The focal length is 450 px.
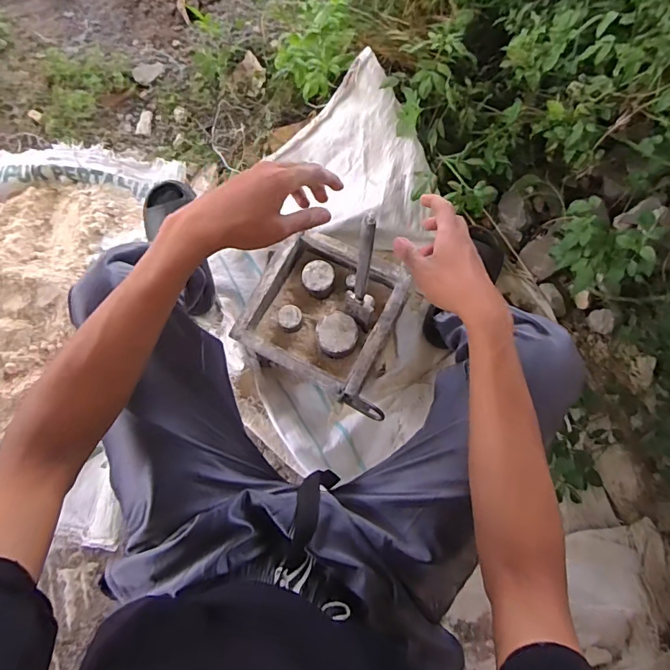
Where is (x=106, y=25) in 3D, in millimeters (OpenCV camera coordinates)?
(-594, -805, 1183)

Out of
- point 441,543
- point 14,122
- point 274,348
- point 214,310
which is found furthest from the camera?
point 14,122

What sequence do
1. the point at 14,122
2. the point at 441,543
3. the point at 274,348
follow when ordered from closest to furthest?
the point at 441,543 < the point at 274,348 < the point at 14,122

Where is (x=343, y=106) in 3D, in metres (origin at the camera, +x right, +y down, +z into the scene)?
(0.016, -0.435, 0.867)

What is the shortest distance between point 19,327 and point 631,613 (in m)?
1.20

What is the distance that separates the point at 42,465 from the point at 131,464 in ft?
0.44

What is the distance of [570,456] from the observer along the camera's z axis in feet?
2.34

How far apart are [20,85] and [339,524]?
130.7cm

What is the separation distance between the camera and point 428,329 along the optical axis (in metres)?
0.90

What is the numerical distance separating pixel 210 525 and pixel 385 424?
0.44 metres

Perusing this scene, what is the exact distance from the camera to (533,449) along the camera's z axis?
0.38 metres

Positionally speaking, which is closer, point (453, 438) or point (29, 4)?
point (453, 438)

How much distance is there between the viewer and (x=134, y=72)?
110.4 cm

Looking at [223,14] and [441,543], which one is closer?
[441,543]

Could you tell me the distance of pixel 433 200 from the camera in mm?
477

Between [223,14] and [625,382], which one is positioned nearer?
[625,382]

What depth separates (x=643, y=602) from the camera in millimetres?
720

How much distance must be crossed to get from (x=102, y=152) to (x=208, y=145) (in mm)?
231

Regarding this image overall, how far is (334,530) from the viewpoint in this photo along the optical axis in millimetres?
487

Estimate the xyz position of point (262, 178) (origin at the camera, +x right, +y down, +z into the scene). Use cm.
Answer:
(-6.1, -13.3, 38.6)

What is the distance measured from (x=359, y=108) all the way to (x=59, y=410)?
744 millimetres

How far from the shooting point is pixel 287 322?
80.8 centimetres

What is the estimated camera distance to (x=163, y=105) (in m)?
1.08
